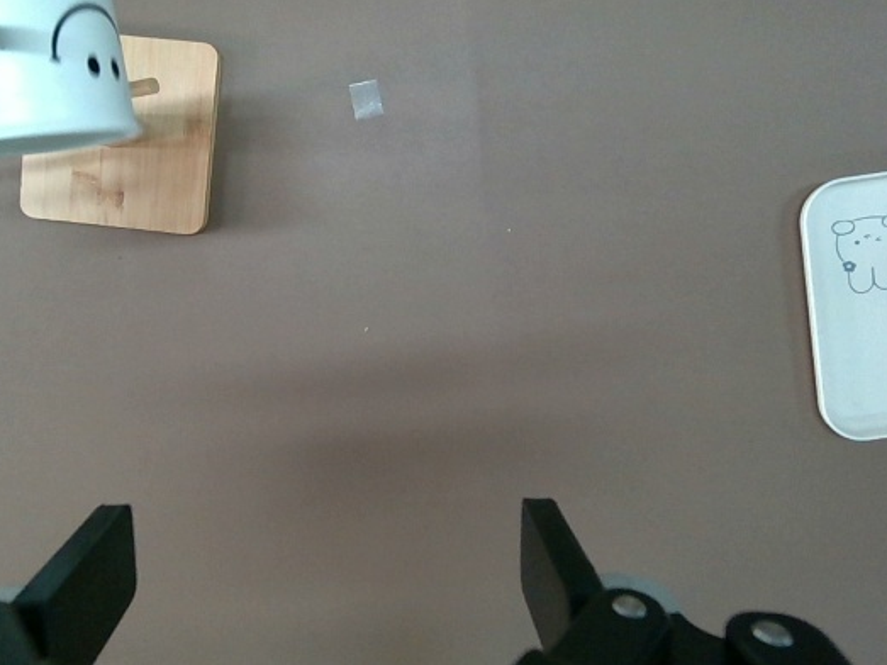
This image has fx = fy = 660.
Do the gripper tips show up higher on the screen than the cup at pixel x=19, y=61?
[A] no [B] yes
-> A
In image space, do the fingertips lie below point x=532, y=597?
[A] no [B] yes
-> A
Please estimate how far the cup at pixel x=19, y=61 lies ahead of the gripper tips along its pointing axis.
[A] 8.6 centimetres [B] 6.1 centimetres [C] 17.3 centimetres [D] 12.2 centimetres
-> D
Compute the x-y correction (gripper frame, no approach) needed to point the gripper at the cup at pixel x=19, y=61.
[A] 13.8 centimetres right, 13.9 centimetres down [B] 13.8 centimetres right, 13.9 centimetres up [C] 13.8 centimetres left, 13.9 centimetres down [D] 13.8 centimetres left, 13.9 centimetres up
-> D
